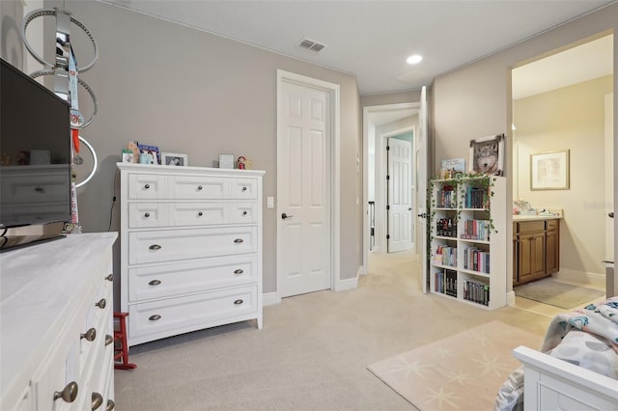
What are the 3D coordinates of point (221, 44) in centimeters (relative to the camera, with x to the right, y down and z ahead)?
(-86, -158, 289)

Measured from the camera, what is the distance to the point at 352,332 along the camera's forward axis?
2477 mm

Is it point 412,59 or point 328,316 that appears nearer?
point 328,316

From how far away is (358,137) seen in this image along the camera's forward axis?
4.34 meters

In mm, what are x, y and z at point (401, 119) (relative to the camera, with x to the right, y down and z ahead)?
(1759, -1648, 5602)

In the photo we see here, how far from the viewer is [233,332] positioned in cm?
245

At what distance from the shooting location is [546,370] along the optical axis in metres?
0.87

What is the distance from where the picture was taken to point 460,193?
325 cm

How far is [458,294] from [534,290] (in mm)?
1179

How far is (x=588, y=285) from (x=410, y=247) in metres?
2.99

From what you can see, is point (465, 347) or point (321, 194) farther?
point (321, 194)

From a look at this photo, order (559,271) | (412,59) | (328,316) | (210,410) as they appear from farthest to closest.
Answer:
(559,271)
(412,59)
(328,316)
(210,410)

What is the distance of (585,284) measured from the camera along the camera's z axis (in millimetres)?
3939

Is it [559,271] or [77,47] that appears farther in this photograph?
[559,271]

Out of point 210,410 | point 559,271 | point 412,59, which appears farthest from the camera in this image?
point 559,271

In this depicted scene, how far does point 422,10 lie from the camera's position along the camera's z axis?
2.52m

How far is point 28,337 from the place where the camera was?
15.6 inches

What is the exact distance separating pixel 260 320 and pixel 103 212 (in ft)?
5.09

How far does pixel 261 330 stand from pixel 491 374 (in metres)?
1.69

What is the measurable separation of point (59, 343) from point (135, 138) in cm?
239

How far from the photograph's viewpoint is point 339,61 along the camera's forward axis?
11.3 feet

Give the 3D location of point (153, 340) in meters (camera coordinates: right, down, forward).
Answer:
(-1.13, 0.98, 2.13)

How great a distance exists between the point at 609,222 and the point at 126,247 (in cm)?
524
